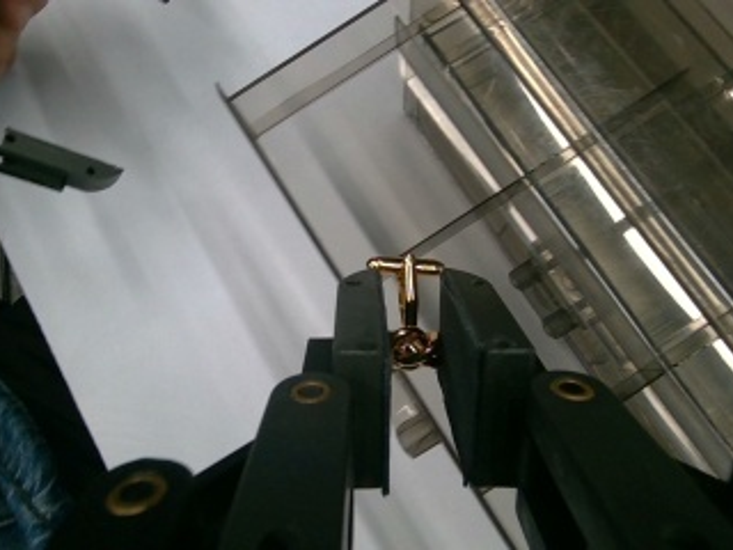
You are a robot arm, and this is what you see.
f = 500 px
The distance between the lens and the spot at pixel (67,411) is 0.306 m.
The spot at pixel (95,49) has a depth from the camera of 0.275 m.
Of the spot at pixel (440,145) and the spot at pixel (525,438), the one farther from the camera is the spot at pixel (440,145).
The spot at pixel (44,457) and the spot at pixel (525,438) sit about 0.302 m from each other.
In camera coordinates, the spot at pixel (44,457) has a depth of 0.279 m.
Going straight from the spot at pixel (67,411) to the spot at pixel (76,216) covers 0.130 m.
